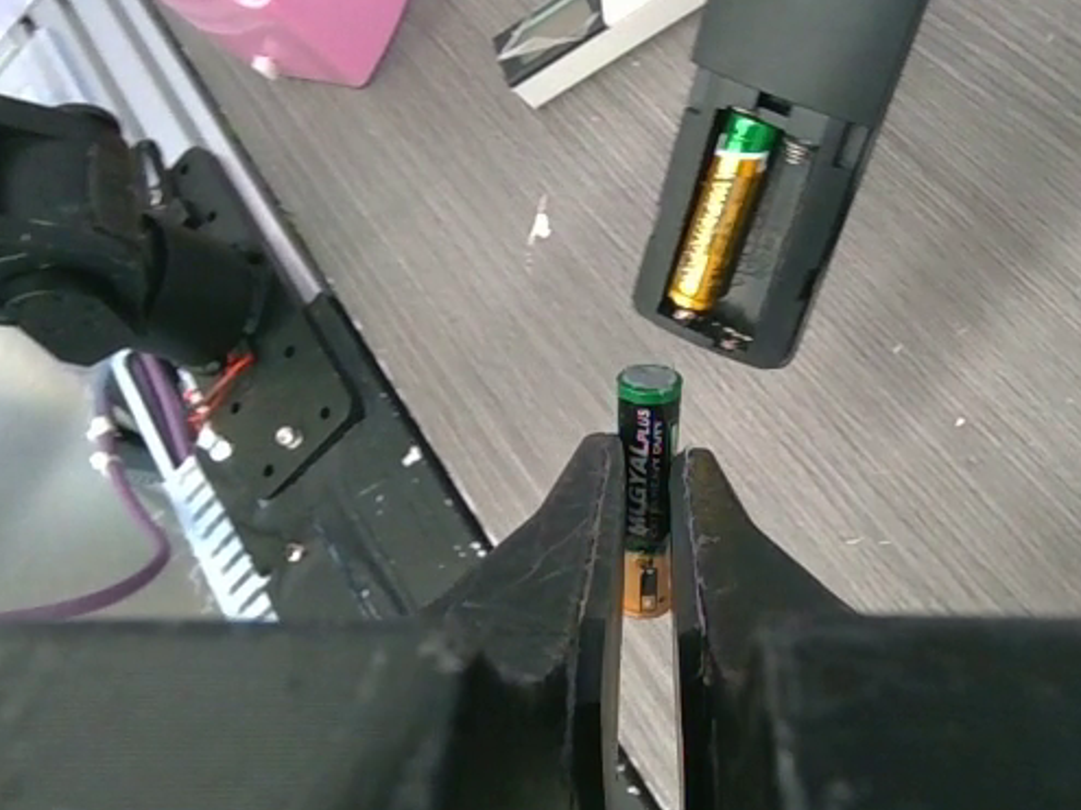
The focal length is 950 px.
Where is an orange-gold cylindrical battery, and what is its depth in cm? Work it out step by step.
Pixel: (743, 147)
Edges: (687, 312), (754, 118)
Apparent size = √((754 - 687)² + (312 - 118)²) = 205 px
Physical size ≈ 4.2 cm
Distance from the camera = focal length · physical size / apparent size = 950 · 4.2 / 205 = 19.5 cm
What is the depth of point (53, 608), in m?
0.477
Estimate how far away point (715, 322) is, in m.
0.199
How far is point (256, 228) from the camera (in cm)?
47.9
